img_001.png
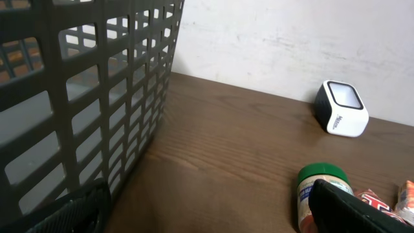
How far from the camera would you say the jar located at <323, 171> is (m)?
0.273 m.

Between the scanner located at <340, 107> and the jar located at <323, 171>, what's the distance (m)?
0.252 m.

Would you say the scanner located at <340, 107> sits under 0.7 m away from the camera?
Yes.

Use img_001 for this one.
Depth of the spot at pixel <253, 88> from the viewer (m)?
0.615 m.

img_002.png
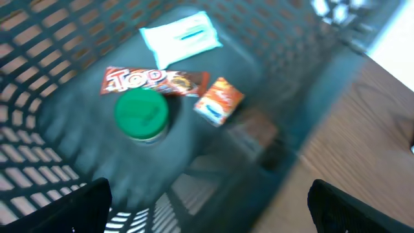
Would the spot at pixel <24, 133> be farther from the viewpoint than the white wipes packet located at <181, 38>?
No.

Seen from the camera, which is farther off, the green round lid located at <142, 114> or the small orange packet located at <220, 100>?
The small orange packet.

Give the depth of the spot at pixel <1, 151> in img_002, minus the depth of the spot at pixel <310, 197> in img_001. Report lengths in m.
0.115 m.

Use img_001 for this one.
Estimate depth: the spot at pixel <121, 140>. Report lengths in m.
0.205 m.

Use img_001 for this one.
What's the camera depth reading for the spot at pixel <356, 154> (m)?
0.430 m.

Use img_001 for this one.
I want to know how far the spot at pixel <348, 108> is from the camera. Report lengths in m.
0.463 m.

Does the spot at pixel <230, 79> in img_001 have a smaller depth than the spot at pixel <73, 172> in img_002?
No.

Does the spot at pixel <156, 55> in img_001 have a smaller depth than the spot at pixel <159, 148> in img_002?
Yes.

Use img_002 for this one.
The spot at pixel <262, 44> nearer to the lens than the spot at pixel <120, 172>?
No.

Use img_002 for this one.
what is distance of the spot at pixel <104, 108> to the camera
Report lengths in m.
0.345 m.

